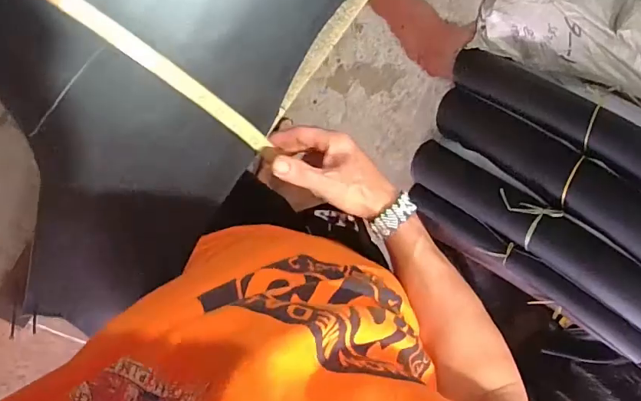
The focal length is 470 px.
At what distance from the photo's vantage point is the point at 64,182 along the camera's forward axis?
391 millimetres

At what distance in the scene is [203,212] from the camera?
18.84 inches

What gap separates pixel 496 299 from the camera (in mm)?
2213

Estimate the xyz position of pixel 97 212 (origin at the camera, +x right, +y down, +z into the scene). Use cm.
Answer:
(-21.2, 1.3, 41.8)

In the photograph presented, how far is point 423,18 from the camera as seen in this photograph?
1548mm

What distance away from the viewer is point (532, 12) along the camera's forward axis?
136.3 centimetres

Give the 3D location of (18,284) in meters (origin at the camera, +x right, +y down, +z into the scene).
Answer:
(-0.309, 0.094, 0.414)

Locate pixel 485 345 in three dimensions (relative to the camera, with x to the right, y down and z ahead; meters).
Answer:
(0.161, 0.133, 0.411)

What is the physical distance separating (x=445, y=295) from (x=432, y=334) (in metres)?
0.039

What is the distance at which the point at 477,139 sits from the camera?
5.660 feet

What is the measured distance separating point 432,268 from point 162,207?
272 millimetres

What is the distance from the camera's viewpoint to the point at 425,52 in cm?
160.1

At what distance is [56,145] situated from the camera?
37.3cm

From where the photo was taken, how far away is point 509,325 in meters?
2.459
